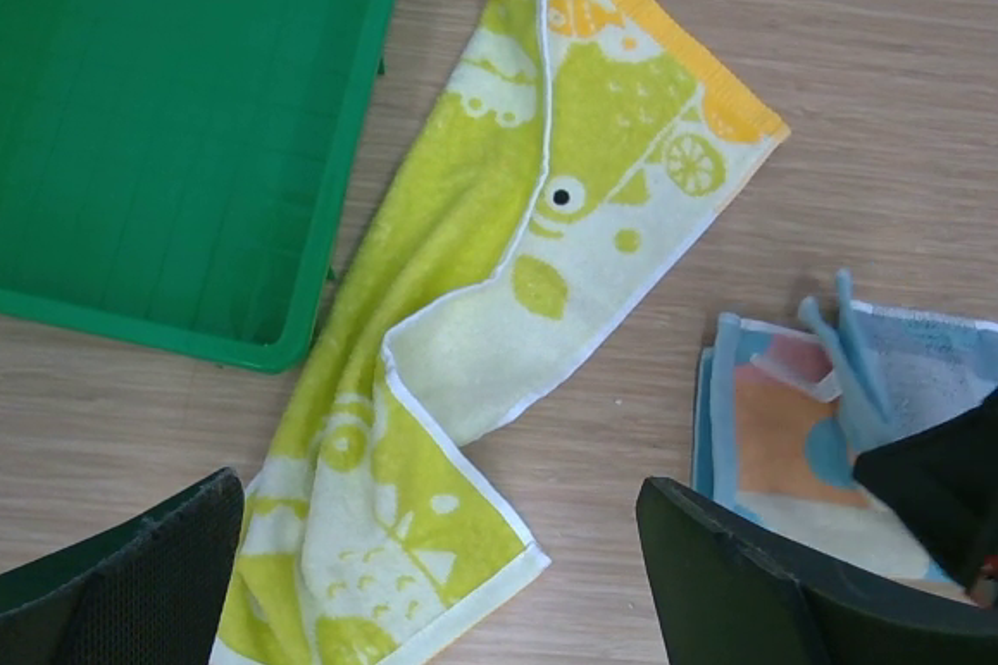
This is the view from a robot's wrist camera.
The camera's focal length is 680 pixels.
Q: how far sideways is the yellow towel at (585, 143) from the tool tip
I need it in centimeters.
A: Roughly 7.7 cm to the right for the yellow towel at (585, 143).
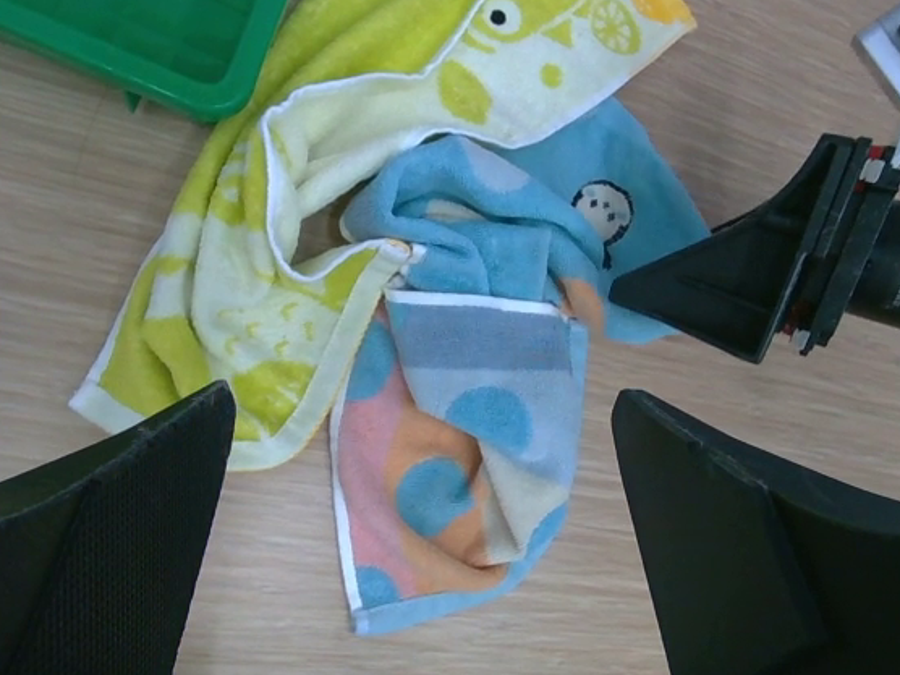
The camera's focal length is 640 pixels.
Q: how far sideways is the yellow towel at (491, 38) from the tool tip
I need it in centimeters.
A: Roughly 3.3 cm to the right for the yellow towel at (491, 38).
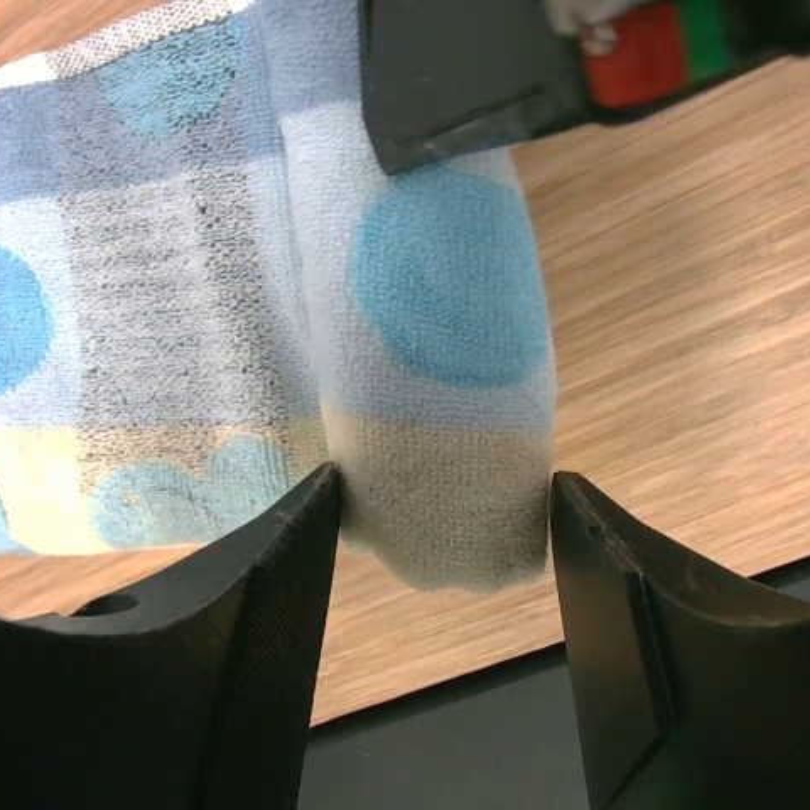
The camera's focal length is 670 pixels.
Q: how far sideways is the blue towel at (188, 299) from the tool tip
I need it in centimeters.
A: Roughly 6.4 cm to the left for the blue towel at (188, 299).
